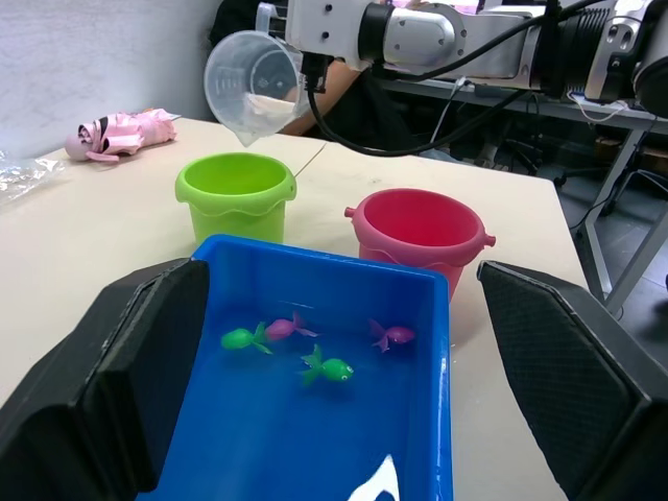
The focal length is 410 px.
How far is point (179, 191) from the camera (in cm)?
38.6
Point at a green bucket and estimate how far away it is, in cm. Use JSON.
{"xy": [246, 209], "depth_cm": 37.3}
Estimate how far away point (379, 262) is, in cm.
31.6
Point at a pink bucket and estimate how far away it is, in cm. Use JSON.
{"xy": [419, 229], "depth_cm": 41.1}
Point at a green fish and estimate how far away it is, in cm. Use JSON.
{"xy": [237, 339], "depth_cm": 31.8}
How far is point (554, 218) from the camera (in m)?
0.56
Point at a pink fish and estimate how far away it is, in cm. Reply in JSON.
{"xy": [398, 334], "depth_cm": 32.3}
